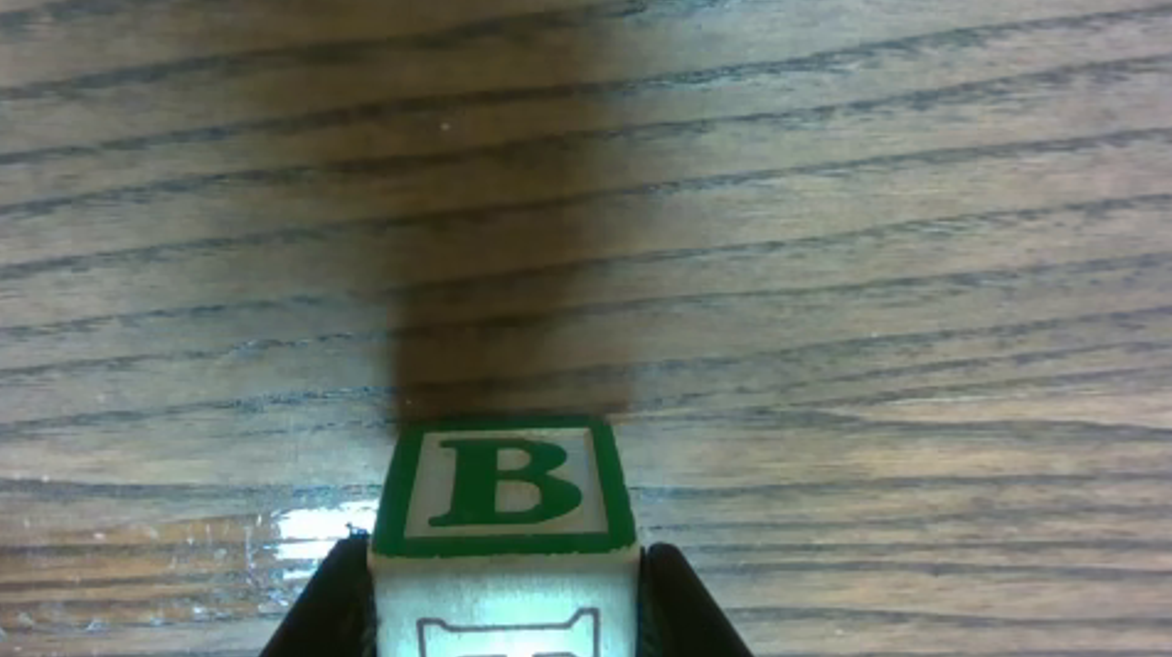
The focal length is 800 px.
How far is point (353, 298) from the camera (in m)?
0.106
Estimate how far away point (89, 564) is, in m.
0.119
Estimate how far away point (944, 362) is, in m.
0.114
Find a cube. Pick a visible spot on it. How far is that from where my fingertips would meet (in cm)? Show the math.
Where the fingertips would meet: at (535, 587), depth ≈ 9.5 cm
Cube: at (503, 547), depth ≈ 8.2 cm
Ahead = object depth − fingertip depth = 8.2 − 9.5 = -1.3 cm
Right of the fingertips ≈ -0.3 cm
Down from the fingertips ≈ -0.9 cm
Distance = √(ahead² + right² + down²) = √((-1.3)² + (-0.3)² + (-0.9)²) = 1.6 cm
